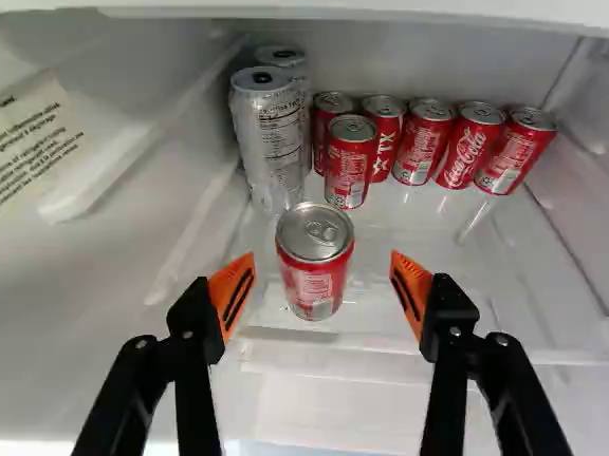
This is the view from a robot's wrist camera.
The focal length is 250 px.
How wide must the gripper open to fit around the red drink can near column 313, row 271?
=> I'd estimate 4.9 cm.
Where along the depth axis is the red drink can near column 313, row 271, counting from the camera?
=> Somewhere near 16.6 cm.
